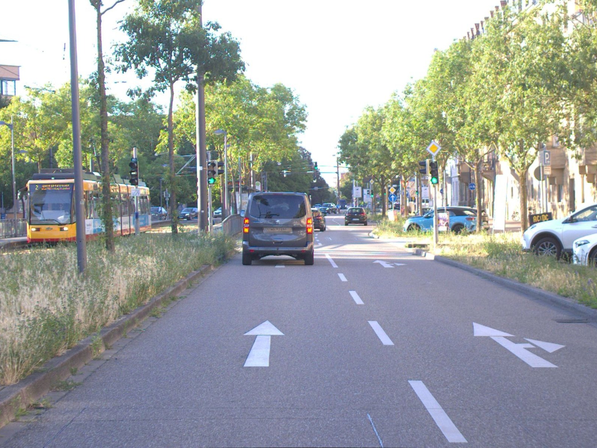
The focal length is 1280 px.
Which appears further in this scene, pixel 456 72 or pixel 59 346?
pixel 456 72

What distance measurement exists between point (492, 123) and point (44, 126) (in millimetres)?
34191

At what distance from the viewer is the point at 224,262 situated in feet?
100

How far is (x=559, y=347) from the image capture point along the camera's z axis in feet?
45.8

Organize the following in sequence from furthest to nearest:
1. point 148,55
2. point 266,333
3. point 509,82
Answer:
point 509,82, point 148,55, point 266,333

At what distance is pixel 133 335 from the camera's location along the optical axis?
14.8 metres

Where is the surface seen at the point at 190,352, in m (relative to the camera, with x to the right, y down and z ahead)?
(-1.13, 1.33, 13.31)

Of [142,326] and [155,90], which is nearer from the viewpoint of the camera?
[142,326]

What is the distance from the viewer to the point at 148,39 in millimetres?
36799

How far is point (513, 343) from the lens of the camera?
14.4 metres

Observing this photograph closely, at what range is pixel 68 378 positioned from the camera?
425 inches

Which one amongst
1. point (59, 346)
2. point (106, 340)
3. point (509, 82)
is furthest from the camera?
point (509, 82)

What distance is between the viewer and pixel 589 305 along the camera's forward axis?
60.0 feet

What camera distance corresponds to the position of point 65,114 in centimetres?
7149

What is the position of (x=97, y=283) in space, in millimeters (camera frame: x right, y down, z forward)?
(-2518, 736, 16014)

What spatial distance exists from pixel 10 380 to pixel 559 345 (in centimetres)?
684

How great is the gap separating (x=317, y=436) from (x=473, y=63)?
52073 millimetres

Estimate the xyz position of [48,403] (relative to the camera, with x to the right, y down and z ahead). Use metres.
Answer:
(-1.89, 1.35, 9.71)

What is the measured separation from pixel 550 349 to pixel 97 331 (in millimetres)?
4898

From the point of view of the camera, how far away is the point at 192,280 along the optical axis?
23.7 metres

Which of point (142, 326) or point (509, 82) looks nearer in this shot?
point (142, 326)

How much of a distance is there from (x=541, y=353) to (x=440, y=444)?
549cm

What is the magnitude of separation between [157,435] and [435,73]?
2535 inches
